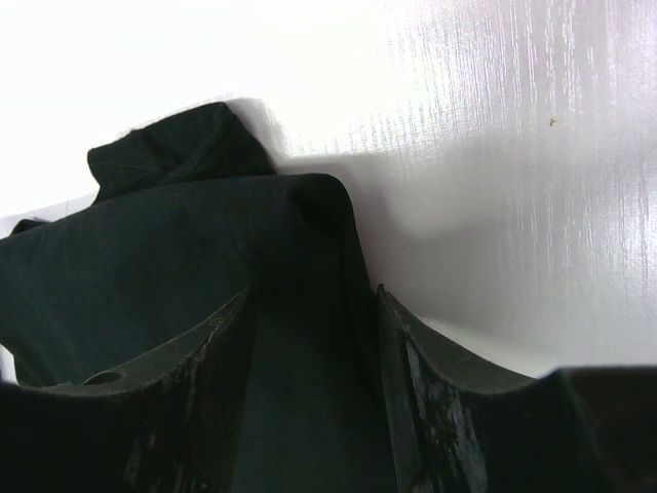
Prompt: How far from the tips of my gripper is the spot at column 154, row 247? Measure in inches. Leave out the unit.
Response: 2.8

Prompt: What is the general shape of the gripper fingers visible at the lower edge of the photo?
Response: The gripper fingers taper to narrow, pointed tips.

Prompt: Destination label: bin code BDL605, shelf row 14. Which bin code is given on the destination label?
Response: The bin code given on the destination label is BDL605.

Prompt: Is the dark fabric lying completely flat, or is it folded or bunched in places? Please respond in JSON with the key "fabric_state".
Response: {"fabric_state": "folded or bunched in places"}

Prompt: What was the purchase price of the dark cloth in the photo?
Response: The purchase price of the cloth cannot be determined from the photo.

